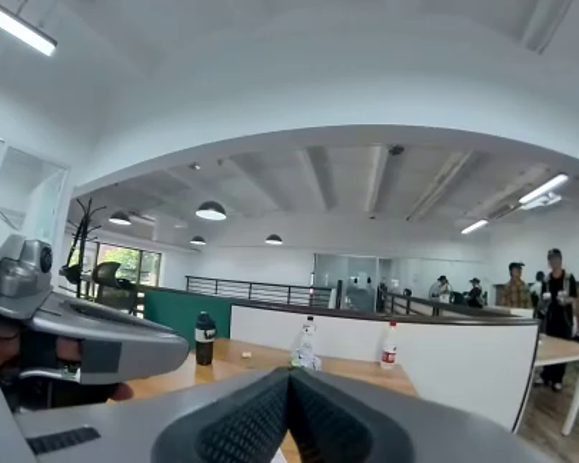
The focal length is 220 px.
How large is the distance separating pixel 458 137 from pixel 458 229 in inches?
179.07

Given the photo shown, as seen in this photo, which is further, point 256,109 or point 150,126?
point 150,126

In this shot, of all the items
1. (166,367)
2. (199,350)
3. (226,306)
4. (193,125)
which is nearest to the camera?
(166,367)

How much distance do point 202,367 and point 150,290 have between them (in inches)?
35.13

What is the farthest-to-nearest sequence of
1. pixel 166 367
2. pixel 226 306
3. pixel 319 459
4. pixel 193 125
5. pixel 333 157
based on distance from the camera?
pixel 333 157, pixel 193 125, pixel 226 306, pixel 166 367, pixel 319 459

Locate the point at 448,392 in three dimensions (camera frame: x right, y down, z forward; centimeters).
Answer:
(82.0, 78.6, 75.6)

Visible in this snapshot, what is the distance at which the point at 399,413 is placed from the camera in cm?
5.3

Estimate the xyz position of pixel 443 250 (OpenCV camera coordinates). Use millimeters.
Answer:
(3715, 366, 4533)

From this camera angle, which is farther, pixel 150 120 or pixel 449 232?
pixel 449 232

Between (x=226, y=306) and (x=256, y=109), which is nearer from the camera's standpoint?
(x=226, y=306)

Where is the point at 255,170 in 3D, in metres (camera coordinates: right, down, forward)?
(-0.708, -1.274, 4.454)

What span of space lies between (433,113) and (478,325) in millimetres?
1293

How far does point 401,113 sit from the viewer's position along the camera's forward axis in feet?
4.104

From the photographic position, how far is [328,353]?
0.967m

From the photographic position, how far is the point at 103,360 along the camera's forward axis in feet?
0.255

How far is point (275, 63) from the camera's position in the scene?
5.411 ft

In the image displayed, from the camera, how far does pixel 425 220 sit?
4862 mm

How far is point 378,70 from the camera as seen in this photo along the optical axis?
139.1cm

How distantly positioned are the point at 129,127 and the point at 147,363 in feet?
9.659

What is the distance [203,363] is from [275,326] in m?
0.439

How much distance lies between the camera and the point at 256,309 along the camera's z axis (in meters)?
1.123

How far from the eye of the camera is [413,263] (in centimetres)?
467.6

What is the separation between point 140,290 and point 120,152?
1.689 meters
